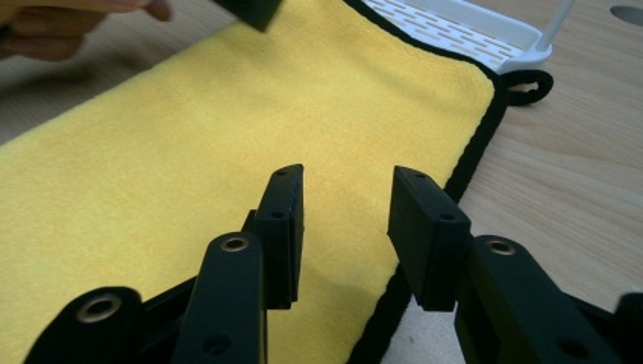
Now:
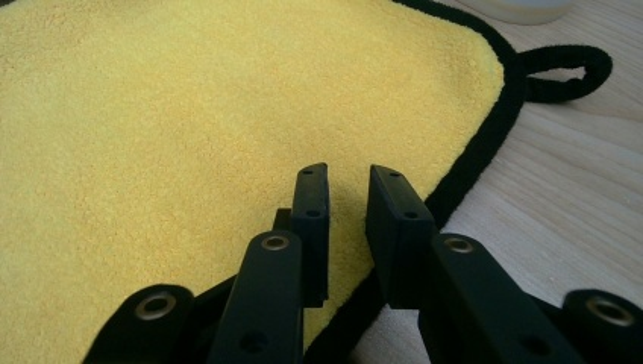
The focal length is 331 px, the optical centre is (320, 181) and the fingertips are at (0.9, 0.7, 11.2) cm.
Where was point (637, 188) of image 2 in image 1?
[596, 202]
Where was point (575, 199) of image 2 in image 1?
[555, 210]
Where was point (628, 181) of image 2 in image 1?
[589, 196]
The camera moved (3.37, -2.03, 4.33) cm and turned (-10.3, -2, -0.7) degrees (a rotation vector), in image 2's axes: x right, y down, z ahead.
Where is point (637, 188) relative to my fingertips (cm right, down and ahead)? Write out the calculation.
Match in image 1: (596, 202)
Lens distortion: small
Without the rotation = (596, 202) rotated by (10.3, 2, 0.7) degrees = (617, 146)
Disparity in y = 146 - 188 = -42 px
Pixels from centre = 146 - 181 = -35 px
Depth = (focal length * move down - pixels from centre * move ahead) / disparity = (331 * (-2.03) - (-35) * 4.33) / (-42) = (-671.93 - (-151.55)) / (-42) = -520.38 / (-42) = 12.4 cm
Right of the camera = (x - centre x) * depth / focal length = (637 - 320) * 12.4 / 331 = 11.9 cm
Down from the camera = (y - centre y) * depth / focal length = (188 - 181) * 12.4 / 331 = 0.3 cm
Offset = (right, down, depth) - fingertips = (11.9, 0.3, 12.4) - (0.9, 0.7, 11.2) = (11.0, -0.4, 1.2) cm
Between the fingers? no
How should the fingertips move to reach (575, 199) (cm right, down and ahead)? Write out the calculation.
Match in image 1: (555, 210)
Lens distortion: small
Without the rotation = (555, 210) rotated by (10.3, 2, 0.7) degrees = (573, 153)
Disparity in y = 153 - 199 = -46 px
Pixels from centre = 153 - 181 = -28 px
Depth = (focal length * move down - pixels from centre * move ahead) / disparity = (331 * (-2.03) - (-28) * 4.33) / (-46) = (-671.93 - (-121.24)) / (-46) = -550.69 / (-46) = 12.0 cm
Right of the camera = (x - centre x) * depth / focal length = (575 - 320) * 12.0 / 331 = 9.2 cm
Down from the camera = (y - centre y) * depth / focal length = (199 - 181) * 12.0 / 331 = 0.7 cm
Offset = (right, down, depth) - fingertips = (9.2, 0.7, 12.0) - (0.9, 0.7, 11.2) = (8.3, 0.0, 0.8) cm
Between the fingers? no
